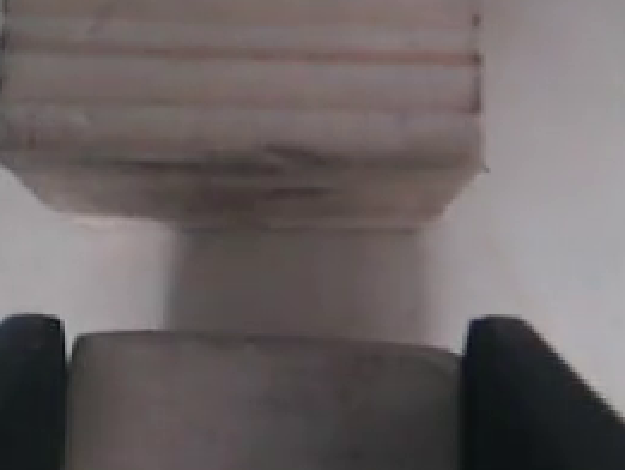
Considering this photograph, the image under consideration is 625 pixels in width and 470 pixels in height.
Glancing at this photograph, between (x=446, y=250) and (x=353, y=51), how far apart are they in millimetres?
54

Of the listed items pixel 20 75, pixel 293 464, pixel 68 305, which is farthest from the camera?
pixel 68 305

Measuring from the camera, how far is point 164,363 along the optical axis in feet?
0.361

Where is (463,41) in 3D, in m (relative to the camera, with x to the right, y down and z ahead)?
(0.015, -0.019, 0.119)

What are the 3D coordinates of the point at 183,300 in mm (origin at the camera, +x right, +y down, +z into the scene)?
(-18, 9, 165)

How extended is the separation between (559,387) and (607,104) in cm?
7.6

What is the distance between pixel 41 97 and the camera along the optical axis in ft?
0.382

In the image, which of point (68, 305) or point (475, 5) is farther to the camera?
point (68, 305)

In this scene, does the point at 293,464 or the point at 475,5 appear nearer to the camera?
the point at 293,464

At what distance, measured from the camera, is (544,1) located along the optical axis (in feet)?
0.559

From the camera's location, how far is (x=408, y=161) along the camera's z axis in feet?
0.385

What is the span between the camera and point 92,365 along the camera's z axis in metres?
0.111

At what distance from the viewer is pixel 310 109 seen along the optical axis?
0.117m

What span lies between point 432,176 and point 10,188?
0.234 feet

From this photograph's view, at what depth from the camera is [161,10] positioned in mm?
118

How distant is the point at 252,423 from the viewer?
96 mm

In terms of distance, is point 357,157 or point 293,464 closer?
point 293,464

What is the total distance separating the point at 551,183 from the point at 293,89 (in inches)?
2.41

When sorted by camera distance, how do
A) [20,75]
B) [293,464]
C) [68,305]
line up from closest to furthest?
[293,464], [20,75], [68,305]

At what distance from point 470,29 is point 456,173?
1.5 cm

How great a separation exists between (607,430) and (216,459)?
0.098 ft

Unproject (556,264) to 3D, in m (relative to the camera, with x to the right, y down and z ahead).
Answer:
(0.033, 0.004, 0.166)

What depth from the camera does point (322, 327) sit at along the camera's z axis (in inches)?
6.46
